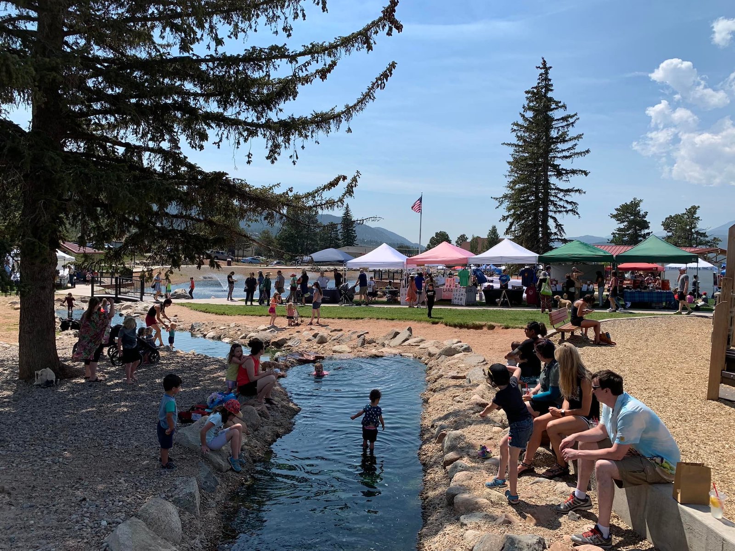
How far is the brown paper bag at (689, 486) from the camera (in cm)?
386.1
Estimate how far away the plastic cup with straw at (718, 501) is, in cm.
379.9
